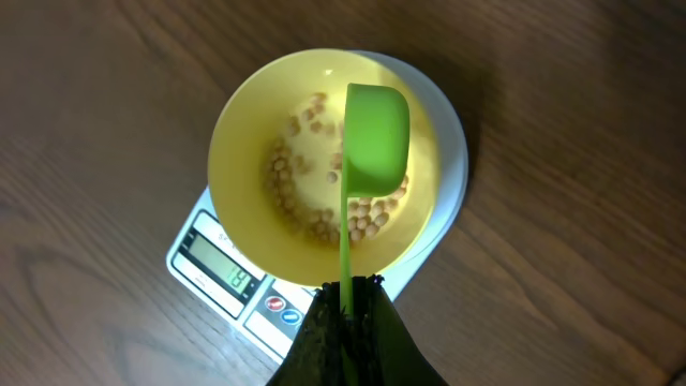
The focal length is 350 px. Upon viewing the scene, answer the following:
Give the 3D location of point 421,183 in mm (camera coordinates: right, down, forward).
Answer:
(44, -4, 187)

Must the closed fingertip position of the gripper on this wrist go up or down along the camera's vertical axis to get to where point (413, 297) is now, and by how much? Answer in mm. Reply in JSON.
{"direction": "down", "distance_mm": 41}

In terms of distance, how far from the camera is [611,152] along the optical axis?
0.226 meters

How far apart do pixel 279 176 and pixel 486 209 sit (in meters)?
0.142

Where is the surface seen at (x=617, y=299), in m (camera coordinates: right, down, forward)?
(0.183, 0.071, 0.227)

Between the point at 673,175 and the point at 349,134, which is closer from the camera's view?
the point at 349,134

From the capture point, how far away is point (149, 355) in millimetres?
286

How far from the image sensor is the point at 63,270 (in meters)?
0.298

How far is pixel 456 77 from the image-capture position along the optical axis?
9.49 inches

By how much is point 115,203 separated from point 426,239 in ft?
0.828

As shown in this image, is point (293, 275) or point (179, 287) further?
point (179, 287)

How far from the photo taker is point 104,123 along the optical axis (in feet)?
0.946

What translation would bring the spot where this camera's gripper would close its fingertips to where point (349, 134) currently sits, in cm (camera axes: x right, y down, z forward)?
(0.4, -5.5, 2.7)

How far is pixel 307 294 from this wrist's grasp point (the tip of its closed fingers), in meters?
0.151

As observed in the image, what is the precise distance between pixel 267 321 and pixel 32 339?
0.753ft

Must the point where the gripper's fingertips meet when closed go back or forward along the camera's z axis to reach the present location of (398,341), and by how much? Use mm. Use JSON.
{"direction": "back", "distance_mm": 32}

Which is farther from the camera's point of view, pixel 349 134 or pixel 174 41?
pixel 174 41

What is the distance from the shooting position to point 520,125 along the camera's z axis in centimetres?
23.5

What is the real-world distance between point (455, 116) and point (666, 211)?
5.95 inches

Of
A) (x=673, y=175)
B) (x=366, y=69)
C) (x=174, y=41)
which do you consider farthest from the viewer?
(x=174, y=41)

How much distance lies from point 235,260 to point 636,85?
0.961 ft

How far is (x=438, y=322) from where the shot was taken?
0.808 ft

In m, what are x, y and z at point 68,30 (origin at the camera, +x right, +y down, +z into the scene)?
(-0.231, -0.136, 0.292)

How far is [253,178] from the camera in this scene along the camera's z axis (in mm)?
210

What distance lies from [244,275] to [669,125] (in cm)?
29.8

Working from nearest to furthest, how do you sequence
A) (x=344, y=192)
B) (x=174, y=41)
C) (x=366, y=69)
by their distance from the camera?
(x=344, y=192) → (x=366, y=69) → (x=174, y=41)

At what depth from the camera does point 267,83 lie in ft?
0.605
